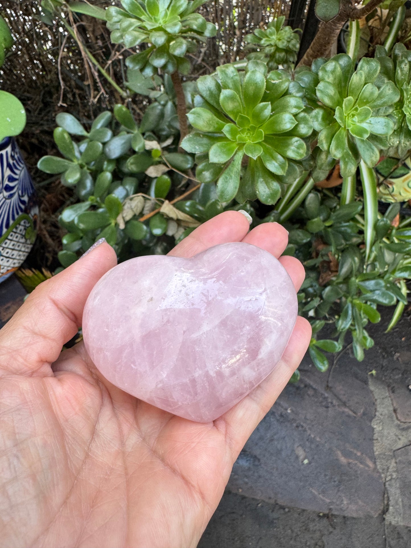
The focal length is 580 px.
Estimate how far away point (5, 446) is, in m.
0.413
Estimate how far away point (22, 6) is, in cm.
57.4
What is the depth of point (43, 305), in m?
0.472
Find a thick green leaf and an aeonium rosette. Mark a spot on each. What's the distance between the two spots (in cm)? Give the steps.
Thick green leaf: at (230, 179), depth: about 47.1 cm
Aeonium rosette: at (247, 132), depth: about 48.0 cm
Offset across the image: about 4.3 cm
Depth offset = 48.0 - 47.1 = 0.9 cm
Total distance = sqrt(offset across the image^2 + depth offset^2) = sqrt(4.3^2 + 0.9^2) = 4.4 cm
